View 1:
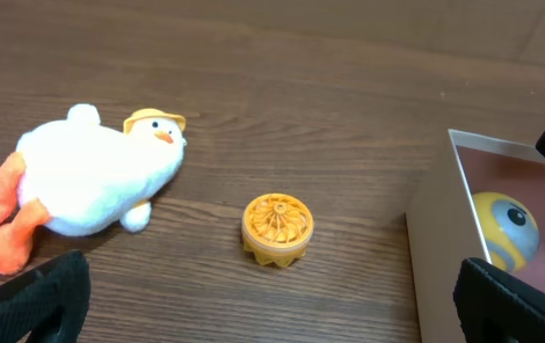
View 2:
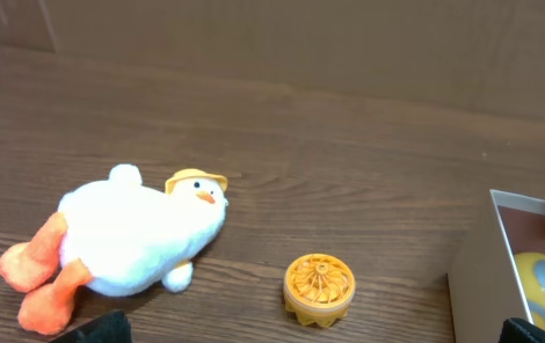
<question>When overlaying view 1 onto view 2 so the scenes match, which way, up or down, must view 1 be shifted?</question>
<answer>Down</answer>
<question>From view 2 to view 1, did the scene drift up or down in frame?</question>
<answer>Up</answer>
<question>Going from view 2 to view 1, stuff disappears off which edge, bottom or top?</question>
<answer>Top</answer>
